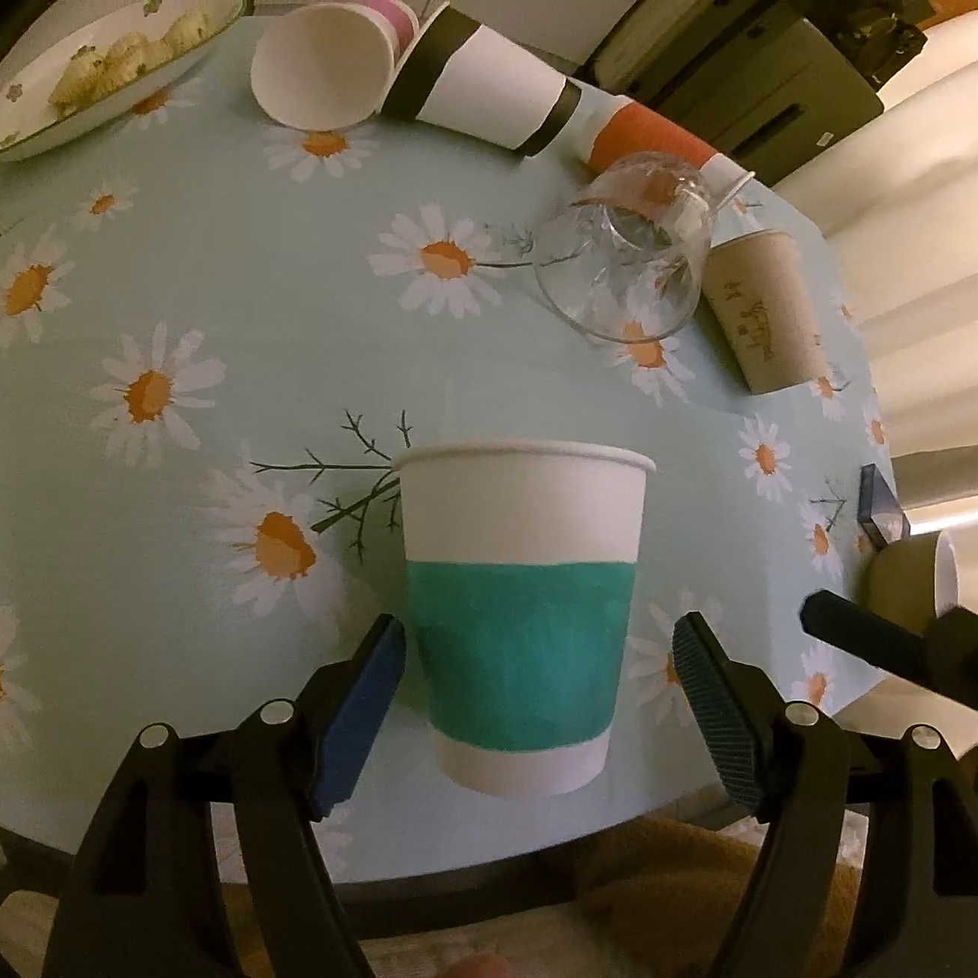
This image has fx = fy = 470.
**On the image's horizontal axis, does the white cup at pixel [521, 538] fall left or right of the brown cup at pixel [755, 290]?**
Left

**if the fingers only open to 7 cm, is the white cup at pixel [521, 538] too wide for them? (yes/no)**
No

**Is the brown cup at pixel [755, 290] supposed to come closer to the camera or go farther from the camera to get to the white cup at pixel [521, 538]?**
Closer

